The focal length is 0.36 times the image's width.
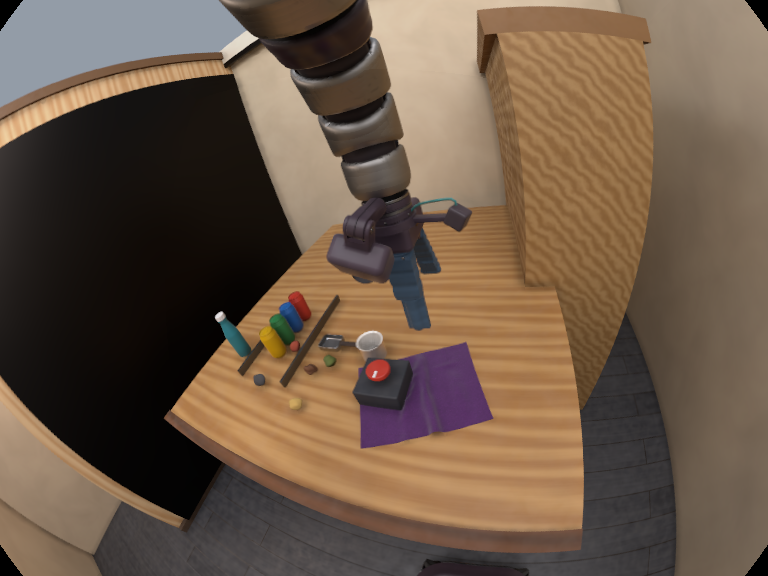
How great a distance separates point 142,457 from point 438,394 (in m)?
1.476

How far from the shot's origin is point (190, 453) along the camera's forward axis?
1099 mm

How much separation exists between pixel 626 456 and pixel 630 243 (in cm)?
103.0

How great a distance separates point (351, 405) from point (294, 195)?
67.37 inches

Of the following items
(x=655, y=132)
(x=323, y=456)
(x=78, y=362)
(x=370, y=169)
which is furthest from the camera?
(x=655, y=132)

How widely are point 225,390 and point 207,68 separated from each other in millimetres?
1966

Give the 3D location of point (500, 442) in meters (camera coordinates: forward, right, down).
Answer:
(0.457, 0.229, 0.304)

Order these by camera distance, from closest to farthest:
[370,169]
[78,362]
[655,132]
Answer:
[370,169] → [78,362] → [655,132]

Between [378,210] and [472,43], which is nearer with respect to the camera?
[378,210]

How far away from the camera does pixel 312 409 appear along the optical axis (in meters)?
0.646

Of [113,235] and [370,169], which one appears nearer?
[370,169]

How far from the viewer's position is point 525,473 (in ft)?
1.268

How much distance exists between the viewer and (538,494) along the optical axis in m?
0.344

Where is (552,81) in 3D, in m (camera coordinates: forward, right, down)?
(0.441, 0.396, -0.485)

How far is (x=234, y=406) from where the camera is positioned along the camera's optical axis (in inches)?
27.64

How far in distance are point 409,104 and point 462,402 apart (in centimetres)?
148.5

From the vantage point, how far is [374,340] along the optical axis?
30.33 inches

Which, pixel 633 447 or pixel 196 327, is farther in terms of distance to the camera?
pixel 196 327

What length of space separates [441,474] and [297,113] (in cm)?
195.7

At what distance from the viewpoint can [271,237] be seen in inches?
73.02

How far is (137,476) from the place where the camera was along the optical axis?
2.491 feet

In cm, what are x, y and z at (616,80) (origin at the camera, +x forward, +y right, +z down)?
(36.4, 55.9, -49.9)

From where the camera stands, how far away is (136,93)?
2.529 ft
